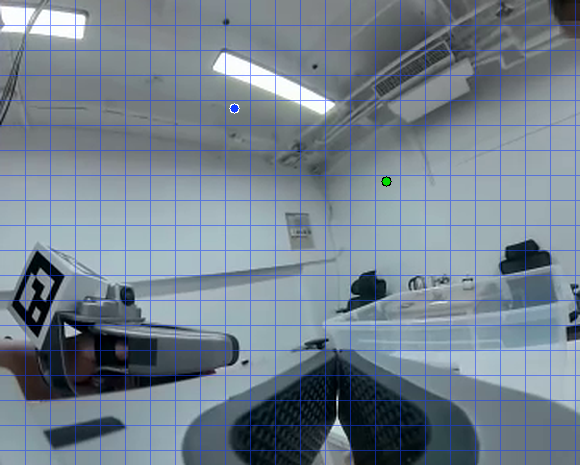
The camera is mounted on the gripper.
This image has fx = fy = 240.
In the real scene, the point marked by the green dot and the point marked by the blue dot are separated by 2.19 metres, point to point.
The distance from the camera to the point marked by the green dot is 3.12 metres.
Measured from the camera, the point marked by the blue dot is 2.71 metres away.
